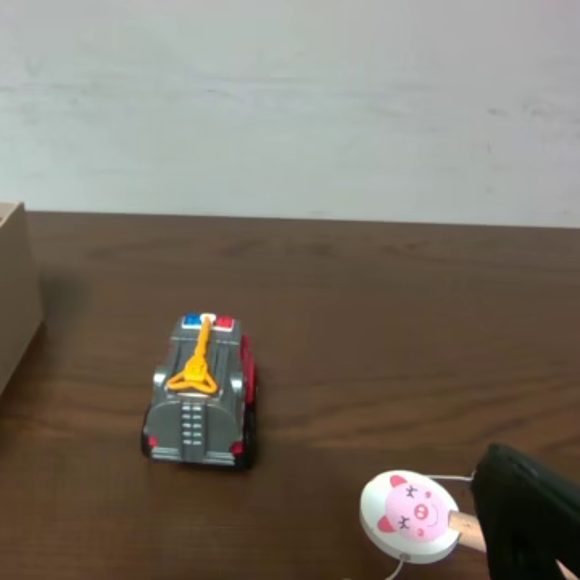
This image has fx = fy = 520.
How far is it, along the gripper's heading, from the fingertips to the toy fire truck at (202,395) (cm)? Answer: 15.6 centimeters
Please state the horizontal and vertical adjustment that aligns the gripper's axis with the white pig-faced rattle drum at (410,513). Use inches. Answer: 3.7 inches right, 5.5 inches down
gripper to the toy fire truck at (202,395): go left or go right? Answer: left
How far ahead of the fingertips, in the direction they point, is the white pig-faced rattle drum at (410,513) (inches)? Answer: 4.7 inches
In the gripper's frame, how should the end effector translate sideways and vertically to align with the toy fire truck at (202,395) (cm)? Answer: 1.3 centimeters left, 9.5 centimeters down
